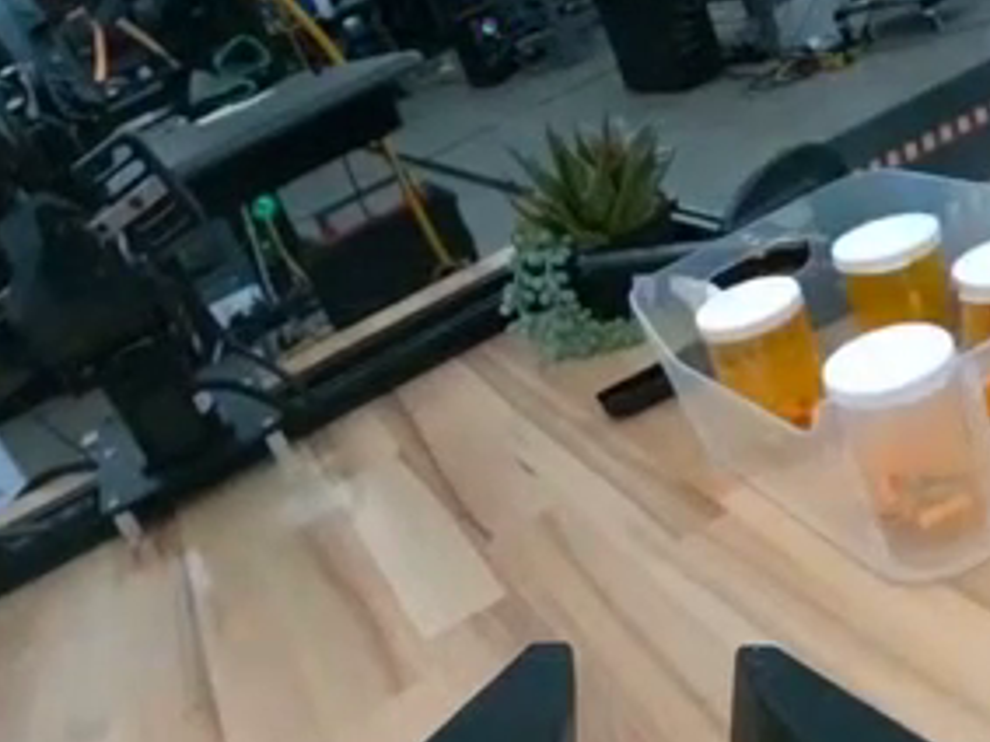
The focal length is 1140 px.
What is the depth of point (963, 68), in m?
3.715
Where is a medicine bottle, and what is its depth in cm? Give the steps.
Location: (757, 330)
Edge pixels: (714, 372), (818, 339)
Span in pixels = sqrt((818 - 714)^2 + (372 - 339)^2) = 109 px
True span: about 4.6 cm
Distance from the camera = focal length * true span / span in pixels = 1140 * 4.6 / 109 = 48.1 cm
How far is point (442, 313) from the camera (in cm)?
80.5
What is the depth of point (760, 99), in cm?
434.0
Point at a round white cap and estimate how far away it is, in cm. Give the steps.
Location: (897, 239)
Edge pixels: (833, 262), (939, 226)
Span in pixels = sqrt((939 - 833)^2 + (262 - 226)^2) = 112 px
True span: about 4.5 cm
Distance from the camera = focal length * true span / span in pixels = 1140 * 4.5 / 112 = 45.8 cm
